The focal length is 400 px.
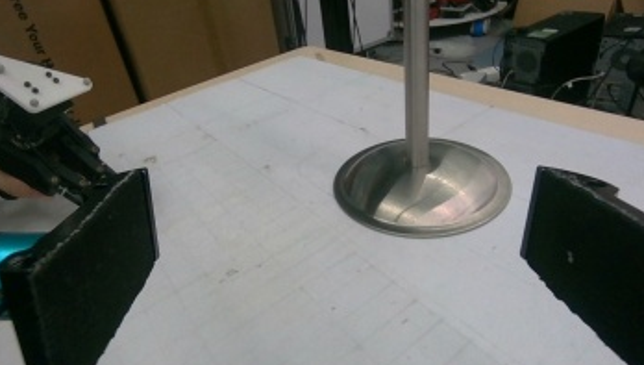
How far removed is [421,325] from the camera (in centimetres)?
24.2

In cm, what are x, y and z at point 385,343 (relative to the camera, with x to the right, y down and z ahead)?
(3.6, 9.1, 23.4)

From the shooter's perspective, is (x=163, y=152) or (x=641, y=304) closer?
(x=641, y=304)

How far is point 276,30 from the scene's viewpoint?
6.873ft

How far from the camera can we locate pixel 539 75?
1.530 m

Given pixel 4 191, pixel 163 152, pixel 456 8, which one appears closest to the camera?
pixel 4 191

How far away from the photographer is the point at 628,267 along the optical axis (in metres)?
0.068

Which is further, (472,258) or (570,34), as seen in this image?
(570,34)

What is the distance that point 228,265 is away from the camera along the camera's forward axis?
0.994ft

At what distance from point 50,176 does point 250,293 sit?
7.99 inches

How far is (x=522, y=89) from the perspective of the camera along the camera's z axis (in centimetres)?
161.2

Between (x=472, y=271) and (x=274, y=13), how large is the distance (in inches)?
81.80

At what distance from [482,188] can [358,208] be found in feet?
0.329

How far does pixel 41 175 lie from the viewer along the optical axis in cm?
32.0

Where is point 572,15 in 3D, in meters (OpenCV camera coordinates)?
(1.012, -0.675, 1.664)

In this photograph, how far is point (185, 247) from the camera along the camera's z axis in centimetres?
32.7

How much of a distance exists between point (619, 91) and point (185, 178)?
1663 millimetres

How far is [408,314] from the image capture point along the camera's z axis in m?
0.249

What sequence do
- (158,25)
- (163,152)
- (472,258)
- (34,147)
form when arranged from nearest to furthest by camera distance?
1. (472,258)
2. (34,147)
3. (163,152)
4. (158,25)

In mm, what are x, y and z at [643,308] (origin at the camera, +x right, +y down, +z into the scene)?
(50, 20, 67)

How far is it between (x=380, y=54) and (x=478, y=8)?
909 mm

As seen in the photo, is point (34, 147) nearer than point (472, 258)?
No

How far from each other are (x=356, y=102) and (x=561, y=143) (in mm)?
236
